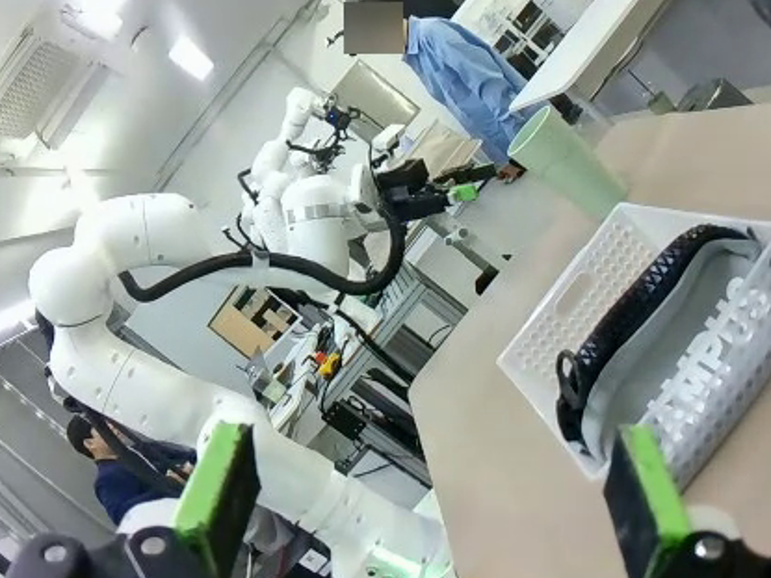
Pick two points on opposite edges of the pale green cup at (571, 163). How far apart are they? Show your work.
True size ≈ 7.2 cm
Endpoints: (550, 184), (589, 147)
Size in the image = √((589 − 550)² + (184 − 147)²) = 54 px
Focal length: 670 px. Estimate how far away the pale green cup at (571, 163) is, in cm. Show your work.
Depth = focal length × true size ÷ size in the image = 670 × 7.2 ÷ 54 = 89.3 cm
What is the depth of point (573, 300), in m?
0.71
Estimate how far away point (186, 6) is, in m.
3.64
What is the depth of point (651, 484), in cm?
11.1
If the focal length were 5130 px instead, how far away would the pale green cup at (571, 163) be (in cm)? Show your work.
Depth = focal length × true size ÷ size in the image = 5130 × 7.2 ÷ 54 = 684.0 cm
